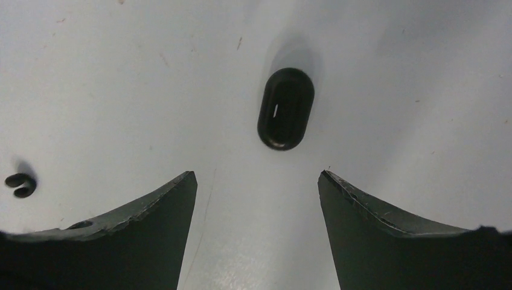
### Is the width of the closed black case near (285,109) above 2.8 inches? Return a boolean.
false

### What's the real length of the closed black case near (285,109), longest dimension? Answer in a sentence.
The longest visible dimension of the closed black case near (285,109) is 2.6 inches.

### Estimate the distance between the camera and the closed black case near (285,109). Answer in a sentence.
The picture puts the closed black case near (285,109) at a depth of 7.9 inches.

